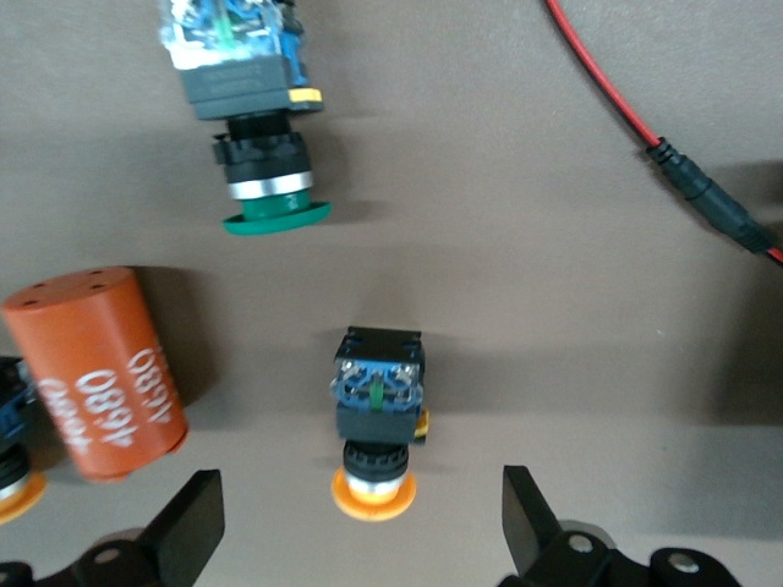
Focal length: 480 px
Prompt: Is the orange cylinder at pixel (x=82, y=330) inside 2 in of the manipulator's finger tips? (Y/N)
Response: N

